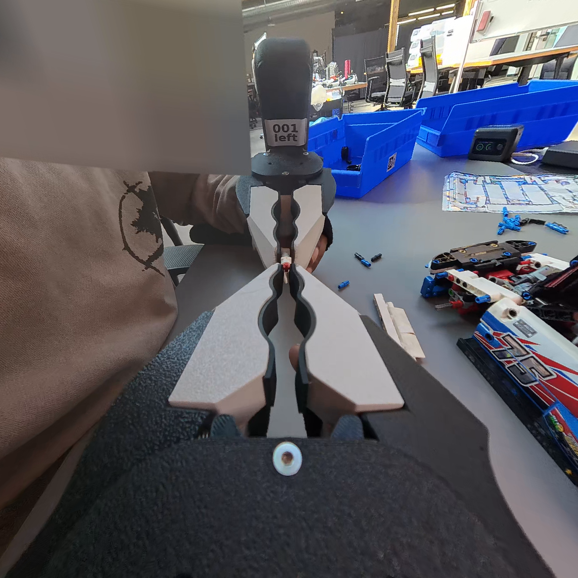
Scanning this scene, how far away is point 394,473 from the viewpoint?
48 mm

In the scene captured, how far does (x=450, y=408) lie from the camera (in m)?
0.063

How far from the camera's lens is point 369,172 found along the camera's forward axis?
0.447 meters

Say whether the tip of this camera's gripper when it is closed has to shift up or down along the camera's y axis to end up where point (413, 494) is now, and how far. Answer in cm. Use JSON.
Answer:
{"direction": "down", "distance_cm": 5.2}

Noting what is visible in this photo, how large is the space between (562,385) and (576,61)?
4531 millimetres

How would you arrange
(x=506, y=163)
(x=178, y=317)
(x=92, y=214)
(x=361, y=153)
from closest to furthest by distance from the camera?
(x=92, y=214)
(x=178, y=317)
(x=506, y=163)
(x=361, y=153)

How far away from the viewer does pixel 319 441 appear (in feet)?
0.171

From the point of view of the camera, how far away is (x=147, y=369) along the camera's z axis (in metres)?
0.073

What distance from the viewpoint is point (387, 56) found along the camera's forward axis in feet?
12.061

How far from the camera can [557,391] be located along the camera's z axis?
0.142 metres

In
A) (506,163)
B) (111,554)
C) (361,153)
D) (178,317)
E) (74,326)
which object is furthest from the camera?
(361,153)

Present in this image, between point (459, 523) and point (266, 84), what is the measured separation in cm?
25.5

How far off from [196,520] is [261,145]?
16.717 ft

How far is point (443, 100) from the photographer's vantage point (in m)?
0.654

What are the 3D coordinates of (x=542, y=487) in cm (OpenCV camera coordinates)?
(13.9, 10.9, 13.3)

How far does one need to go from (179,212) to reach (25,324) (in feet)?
0.894

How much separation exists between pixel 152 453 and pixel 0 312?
172 millimetres

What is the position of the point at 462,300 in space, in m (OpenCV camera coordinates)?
(0.156, 0.010, 0.218)

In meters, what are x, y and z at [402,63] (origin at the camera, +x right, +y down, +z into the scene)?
(1.624, -3.228, 3.464)

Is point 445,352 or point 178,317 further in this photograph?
point 178,317

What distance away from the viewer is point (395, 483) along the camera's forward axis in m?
0.046

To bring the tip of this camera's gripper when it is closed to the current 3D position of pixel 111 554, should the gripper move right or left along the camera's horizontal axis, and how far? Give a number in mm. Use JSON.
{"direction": "left", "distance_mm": 28}

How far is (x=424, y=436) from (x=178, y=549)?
2.10 inches

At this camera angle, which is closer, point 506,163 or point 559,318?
point 559,318

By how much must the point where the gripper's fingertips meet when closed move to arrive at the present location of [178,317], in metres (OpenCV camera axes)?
(-0.129, 0.047, 0.130)

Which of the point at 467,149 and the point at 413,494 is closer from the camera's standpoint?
the point at 413,494

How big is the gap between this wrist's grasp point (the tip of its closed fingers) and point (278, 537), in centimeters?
12.6
